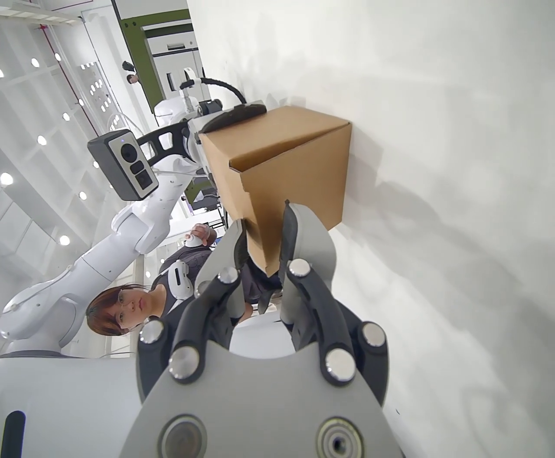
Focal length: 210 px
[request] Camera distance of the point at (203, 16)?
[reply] Its depth is about 0.32m.
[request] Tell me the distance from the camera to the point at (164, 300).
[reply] I'd estimate 0.84m.
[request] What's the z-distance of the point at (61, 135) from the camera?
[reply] Around 4.62m.
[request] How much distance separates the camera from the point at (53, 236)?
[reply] The depth is 4.08m.
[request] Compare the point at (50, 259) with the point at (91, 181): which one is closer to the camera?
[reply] The point at (50, 259) is nearer.
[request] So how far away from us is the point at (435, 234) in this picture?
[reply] It's about 0.09m away.
